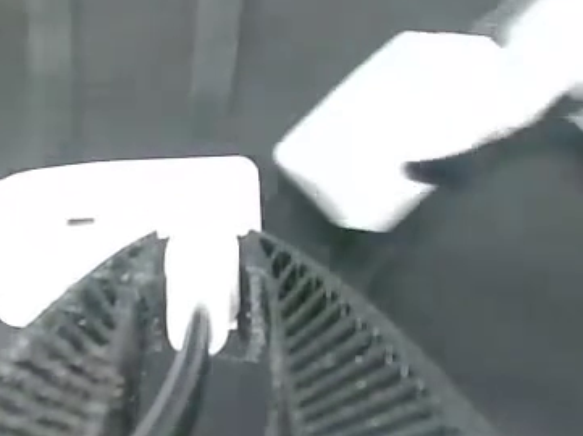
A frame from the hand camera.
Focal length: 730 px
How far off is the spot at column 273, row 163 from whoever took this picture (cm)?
20.3 centimetres
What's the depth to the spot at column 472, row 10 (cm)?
21.3 centimetres
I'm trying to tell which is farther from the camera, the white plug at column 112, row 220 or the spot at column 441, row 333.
The spot at column 441, row 333
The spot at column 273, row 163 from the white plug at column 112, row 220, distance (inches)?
2.8 inches
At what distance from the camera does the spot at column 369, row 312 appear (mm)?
109 millimetres
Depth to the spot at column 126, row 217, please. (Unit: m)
0.139 metres
